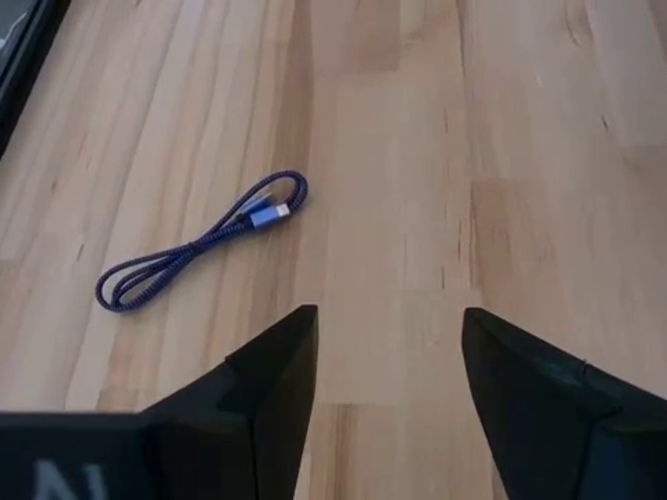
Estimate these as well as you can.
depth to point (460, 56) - 0.330 m
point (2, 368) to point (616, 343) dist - 0.373 m
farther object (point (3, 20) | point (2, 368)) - point (3, 20)
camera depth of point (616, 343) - 0.226 m
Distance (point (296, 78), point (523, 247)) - 0.218 m
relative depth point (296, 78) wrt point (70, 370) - 0.067 m
